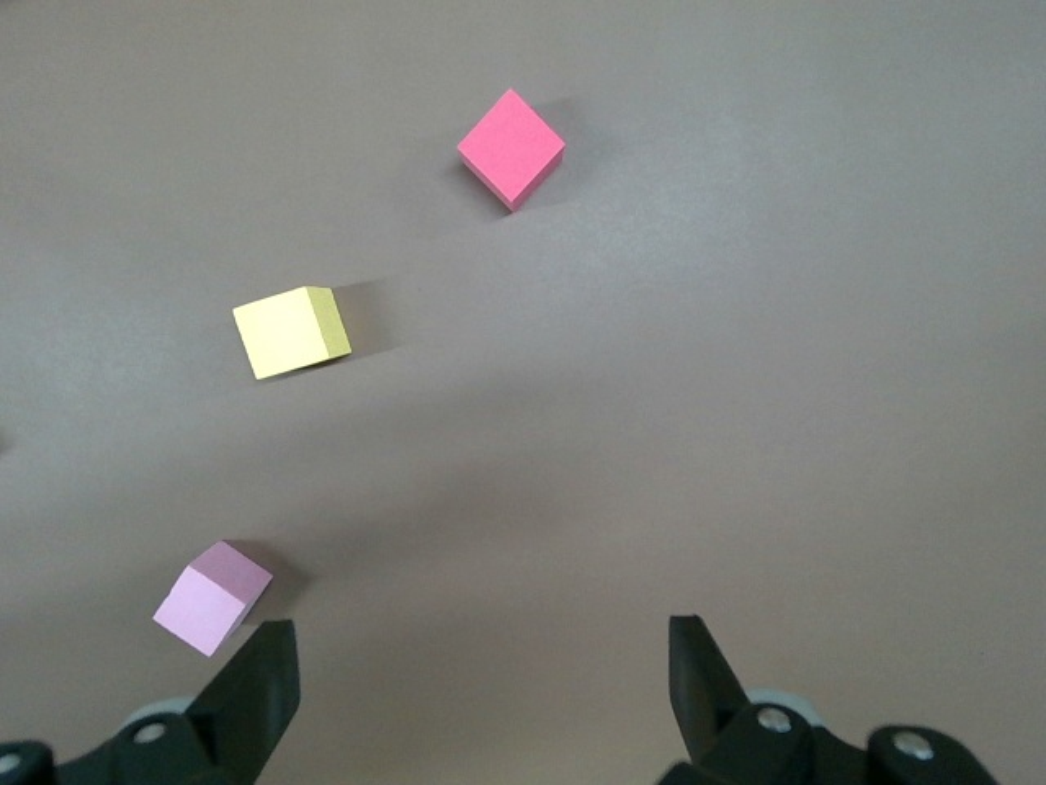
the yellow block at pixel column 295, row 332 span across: 81 mm
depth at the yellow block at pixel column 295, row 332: 500 mm
